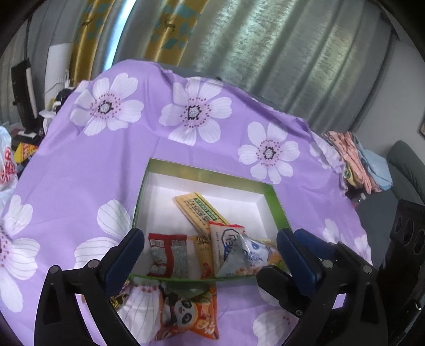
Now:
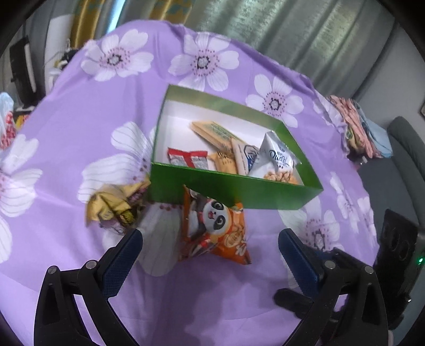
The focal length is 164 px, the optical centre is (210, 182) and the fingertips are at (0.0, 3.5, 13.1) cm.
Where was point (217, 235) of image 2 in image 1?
[184, 327]
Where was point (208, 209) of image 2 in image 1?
[178, 305]
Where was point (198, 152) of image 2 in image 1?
[178, 235]
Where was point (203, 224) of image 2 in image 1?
[174, 315]
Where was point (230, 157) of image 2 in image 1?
[208, 243]
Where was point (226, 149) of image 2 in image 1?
[204, 235]
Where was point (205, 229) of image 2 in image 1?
[175, 320]
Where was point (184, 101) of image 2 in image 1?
[167, 173]
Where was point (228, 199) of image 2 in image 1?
[204, 285]
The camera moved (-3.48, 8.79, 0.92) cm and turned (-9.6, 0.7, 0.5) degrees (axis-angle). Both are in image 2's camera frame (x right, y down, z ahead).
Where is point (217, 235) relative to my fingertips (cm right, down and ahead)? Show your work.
Match in image 1: (184, 327)
Lens distortion: too large to triangulate
Depth by eye ≈ 13.9 cm
Right of the camera ≈ 0.6 cm
Down from the camera ≈ 4.7 cm
Offset = (right, down, depth) − fingertips = (0.6, 4.7, 13.9) − (0.0, 3.5, 13.1) = (0.6, 1.2, 0.8) cm
Would closing now pinch that exact spot? maybe
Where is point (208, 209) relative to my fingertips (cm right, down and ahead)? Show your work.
Match in image 1: (178, 305)
Lens distortion: too large to triangulate
Depth by eye ≈ 15.5 cm
Right of the camera = (x − centre x) × depth ÷ focal length = (208 − 210) × 15.5 ÷ 164 = -0.2 cm
Down from the camera = (y − centre y) × depth ÷ focal length = (209 − 182) × 15.5 ÷ 164 = 2.6 cm
Offset = (right, down, depth) − fingertips = (-0.2, 2.6, 15.5) − (0.0, 3.5, 13.1) = (-0.2, -0.9, 2.4) cm
Would closing now pinch that exact spot? no
